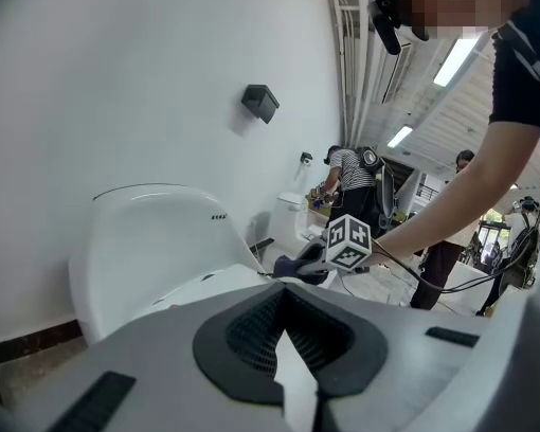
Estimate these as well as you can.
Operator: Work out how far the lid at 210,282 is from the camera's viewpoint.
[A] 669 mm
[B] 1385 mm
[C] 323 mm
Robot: C
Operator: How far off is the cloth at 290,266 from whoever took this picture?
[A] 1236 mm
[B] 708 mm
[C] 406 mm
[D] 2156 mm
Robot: C
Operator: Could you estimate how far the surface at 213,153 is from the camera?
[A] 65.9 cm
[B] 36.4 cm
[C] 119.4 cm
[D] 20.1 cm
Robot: A
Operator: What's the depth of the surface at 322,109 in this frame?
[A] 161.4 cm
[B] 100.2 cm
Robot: A
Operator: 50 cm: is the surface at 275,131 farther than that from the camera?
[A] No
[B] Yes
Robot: B
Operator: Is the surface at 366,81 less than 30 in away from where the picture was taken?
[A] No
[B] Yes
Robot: A
